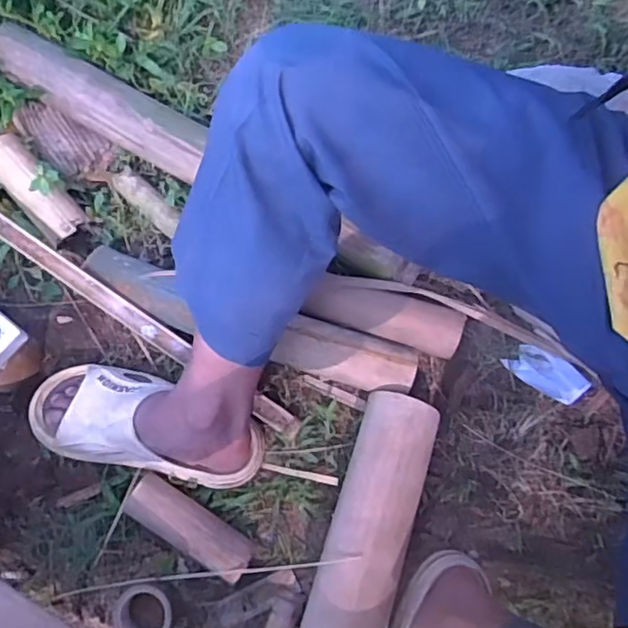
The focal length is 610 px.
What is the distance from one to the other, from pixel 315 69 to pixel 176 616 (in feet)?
1.982

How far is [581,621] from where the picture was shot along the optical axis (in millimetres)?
705

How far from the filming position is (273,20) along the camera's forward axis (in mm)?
867

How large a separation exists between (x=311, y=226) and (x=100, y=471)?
417 mm

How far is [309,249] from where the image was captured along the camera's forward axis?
548 mm

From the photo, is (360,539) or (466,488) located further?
(466,488)

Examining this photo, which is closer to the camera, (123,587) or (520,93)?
(520,93)

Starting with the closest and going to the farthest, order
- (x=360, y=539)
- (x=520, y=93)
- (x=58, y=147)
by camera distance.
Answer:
(x=520, y=93), (x=360, y=539), (x=58, y=147)

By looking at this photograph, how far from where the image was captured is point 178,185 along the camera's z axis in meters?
0.780

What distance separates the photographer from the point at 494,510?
0.743 m

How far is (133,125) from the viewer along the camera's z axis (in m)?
0.745

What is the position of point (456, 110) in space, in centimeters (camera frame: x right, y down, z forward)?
(10.9, -15.6, 46.7)

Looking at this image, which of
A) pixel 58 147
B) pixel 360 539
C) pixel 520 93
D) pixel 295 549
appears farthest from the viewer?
pixel 58 147

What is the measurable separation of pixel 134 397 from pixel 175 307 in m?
0.112

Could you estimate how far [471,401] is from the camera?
2.552ft

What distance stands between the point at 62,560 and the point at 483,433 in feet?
1.723

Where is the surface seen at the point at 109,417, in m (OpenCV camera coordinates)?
(-0.223, 0.113, 0.661)

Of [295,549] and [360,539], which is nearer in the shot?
[360,539]

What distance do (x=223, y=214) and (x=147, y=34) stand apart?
0.448 m

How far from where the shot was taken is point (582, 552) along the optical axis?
2.396 feet

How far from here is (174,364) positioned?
29.48 inches

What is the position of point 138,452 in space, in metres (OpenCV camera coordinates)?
(-0.195, 0.154, 0.674)

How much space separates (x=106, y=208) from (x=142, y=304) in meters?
0.163
